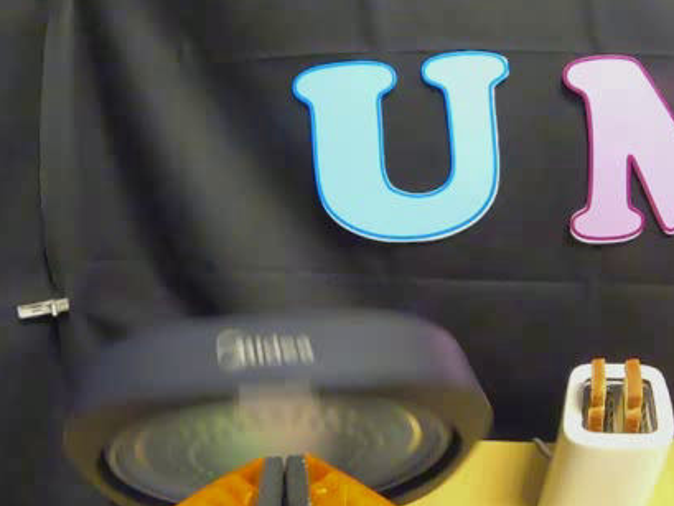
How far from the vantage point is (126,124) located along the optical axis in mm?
875

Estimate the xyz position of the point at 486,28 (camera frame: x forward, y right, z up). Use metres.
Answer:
(0.693, 0.230, 0.370)

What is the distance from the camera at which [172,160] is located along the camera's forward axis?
2.813 ft

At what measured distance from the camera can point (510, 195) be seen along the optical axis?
713 mm

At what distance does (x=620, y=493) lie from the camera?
43.9cm

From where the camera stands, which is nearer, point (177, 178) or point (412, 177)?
point (412, 177)

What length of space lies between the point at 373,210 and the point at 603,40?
1.496 ft

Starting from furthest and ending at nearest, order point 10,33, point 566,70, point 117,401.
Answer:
point 10,33 → point 566,70 → point 117,401

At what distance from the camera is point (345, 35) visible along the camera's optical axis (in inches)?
30.25

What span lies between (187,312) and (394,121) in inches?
19.94

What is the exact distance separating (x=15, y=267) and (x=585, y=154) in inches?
37.43

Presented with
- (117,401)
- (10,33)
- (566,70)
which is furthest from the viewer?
(10,33)

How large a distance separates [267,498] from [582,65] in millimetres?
743

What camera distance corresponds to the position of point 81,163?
0.887 metres

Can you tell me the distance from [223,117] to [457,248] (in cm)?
45.4

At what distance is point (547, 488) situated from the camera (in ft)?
1.675

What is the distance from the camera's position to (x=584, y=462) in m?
0.458

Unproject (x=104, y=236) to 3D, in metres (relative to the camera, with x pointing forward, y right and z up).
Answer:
(0.890, -0.421, 0.029)

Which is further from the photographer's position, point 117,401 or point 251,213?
point 251,213

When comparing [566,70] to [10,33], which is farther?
[10,33]

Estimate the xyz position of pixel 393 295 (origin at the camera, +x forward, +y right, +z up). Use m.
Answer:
(0.777, 0.084, -0.073)

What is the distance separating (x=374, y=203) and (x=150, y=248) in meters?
0.412

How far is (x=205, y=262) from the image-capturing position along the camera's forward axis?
866 millimetres
